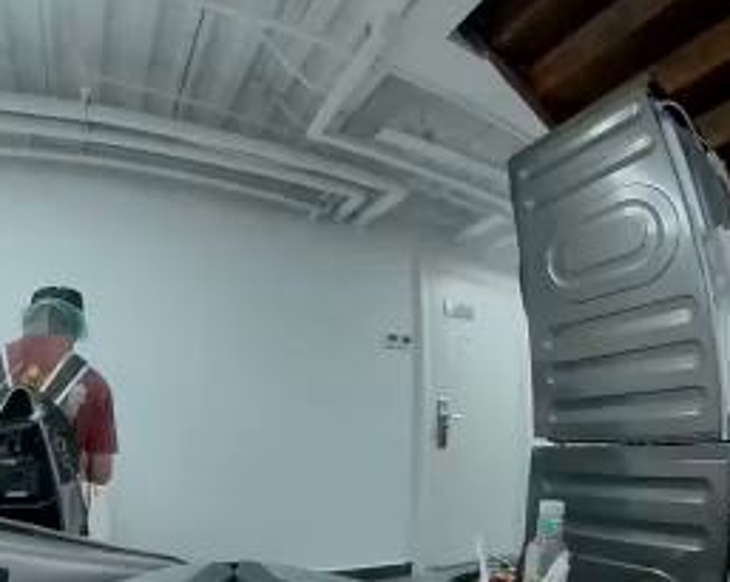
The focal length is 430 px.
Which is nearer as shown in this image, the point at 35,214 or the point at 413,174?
the point at 35,214

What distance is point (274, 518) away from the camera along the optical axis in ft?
6.81

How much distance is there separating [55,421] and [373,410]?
1978 millimetres

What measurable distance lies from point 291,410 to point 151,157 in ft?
5.36

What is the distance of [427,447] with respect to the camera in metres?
2.73

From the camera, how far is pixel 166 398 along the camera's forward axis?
1.96 metres

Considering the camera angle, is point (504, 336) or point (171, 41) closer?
point (171, 41)

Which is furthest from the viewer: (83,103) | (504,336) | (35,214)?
(504,336)

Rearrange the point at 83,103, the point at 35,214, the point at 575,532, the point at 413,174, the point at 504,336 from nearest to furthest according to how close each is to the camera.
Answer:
the point at 575,532
the point at 83,103
the point at 35,214
the point at 413,174
the point at 504,336

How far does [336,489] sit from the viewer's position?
2315mm

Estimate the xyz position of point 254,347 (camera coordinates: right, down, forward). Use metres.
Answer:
(-0.600, 0.311, 2.295)

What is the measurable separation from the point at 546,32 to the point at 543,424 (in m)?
1.53

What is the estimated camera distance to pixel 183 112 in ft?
7.24

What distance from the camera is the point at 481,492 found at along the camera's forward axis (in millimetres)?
2873

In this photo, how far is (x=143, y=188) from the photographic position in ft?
7.25

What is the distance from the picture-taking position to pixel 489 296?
3401 mm

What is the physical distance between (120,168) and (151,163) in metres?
0.21

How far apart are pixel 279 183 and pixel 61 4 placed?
1495 millimetres

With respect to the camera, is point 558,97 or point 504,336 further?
point 504,336

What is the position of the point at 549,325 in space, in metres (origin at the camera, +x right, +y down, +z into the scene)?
(0.493, 0.082, 1.165)

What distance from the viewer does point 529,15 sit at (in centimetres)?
161.6

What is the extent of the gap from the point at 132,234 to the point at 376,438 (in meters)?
1.86

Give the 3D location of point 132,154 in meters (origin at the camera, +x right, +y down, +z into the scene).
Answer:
(-1.242, -0.798, 2.118)
